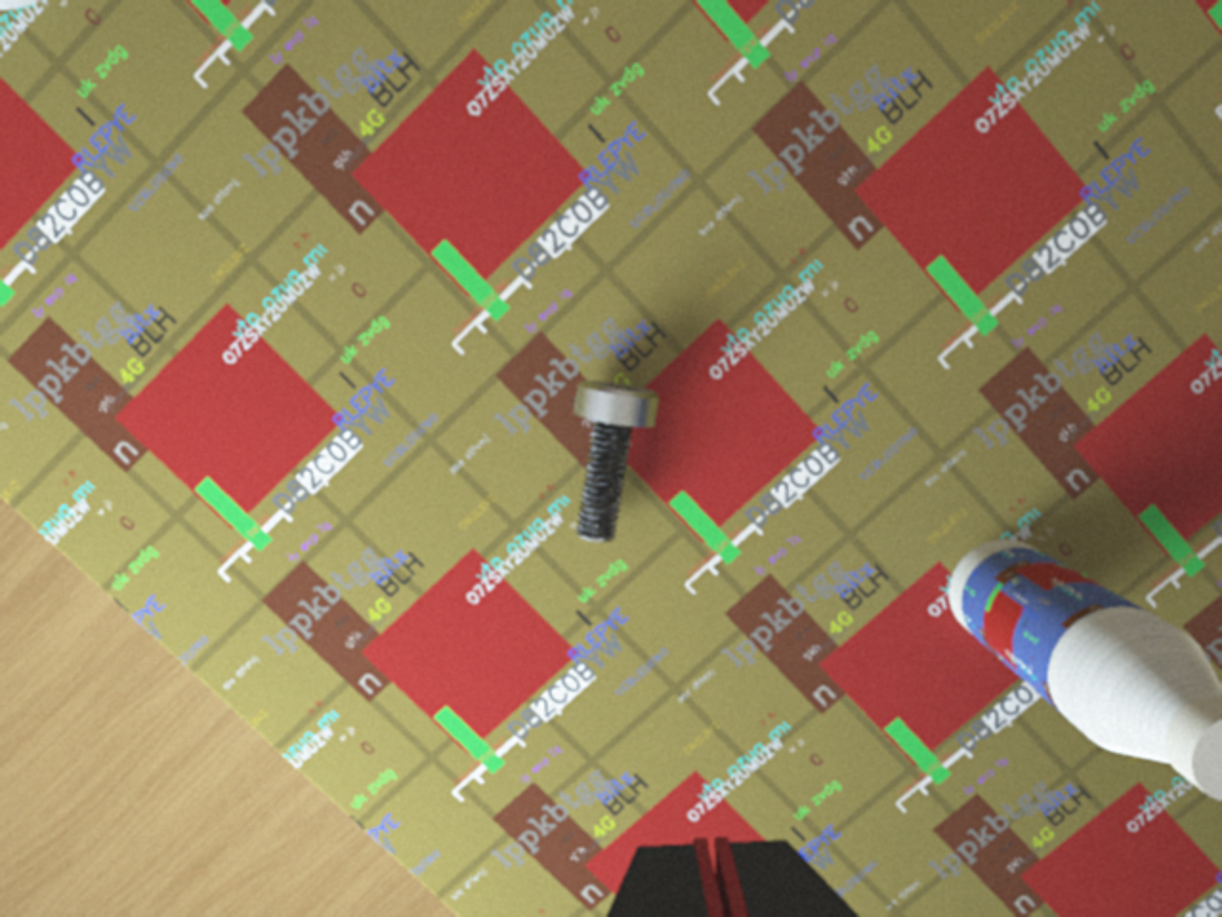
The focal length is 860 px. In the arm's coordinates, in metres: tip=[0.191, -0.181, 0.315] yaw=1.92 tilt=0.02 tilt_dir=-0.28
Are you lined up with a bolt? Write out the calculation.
Bolt: at (608, 449)
Going straight down, the gripper lands at: (629, 434)
Gap right in the picture ≈ -0.011 m
Gap up in the picture ≈ -0.003 m
Picture right, in the arm's axes = (cos(yaw), sin(yaw)) = (cos(1.92), sin(1.92)) = (-0.342, 0.940)
Picture up, in the arm's axes = (-sin(yaw), cos(yaw)) = (-0.940, -0.342)
Move = gap right * picture right + gap up * picture up = -0.011 * (-0.342, 0.940) + (-0.003) * (-0.940, -0.342) = (0.007, -0.009) m
Target = tip + move = (0.191, -0.181) + (0.007, -0.009) = (0.198, -0.190) m
Distance to move = sqrt(0.007^2 + (-0.009)^2) = 0.011 m
Lined up (within 0.02 m)? 0.011 < 0.02, so yes
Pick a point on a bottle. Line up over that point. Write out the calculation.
Bottle: at (1095, 658)
Going straight down, the gripper lands at: (629, 434)
Gap right in the picture ≈ 0.166 m
Gap up in the picture ≈ -0.071 m
Picture right, in the arm's axes = (cos(yaw), sin(yaw)) = (cos(1.92), sin(1.92)) = (-0.342, 0.940)
Picture up, in the arm's axes = (-sin(yaw), cos(yaw)) = (-0.940, -0.342)
Move = gap right * picture right + gap up * picture up = 0.166 * (-0.342, 0.940) + (-0.071) * (-0.940, -0.342) = (0.010, 0.180) m
Target = tip + move = (0.191, -0.181) + (0.010, 0.180) = (0.201, -0.001) m
Distance to move = sqrt(0.010^2 + 0.180^2) = 0.180 m
Lined up before moving (within 0.02 m)? 0.180 >= 0.02, so no
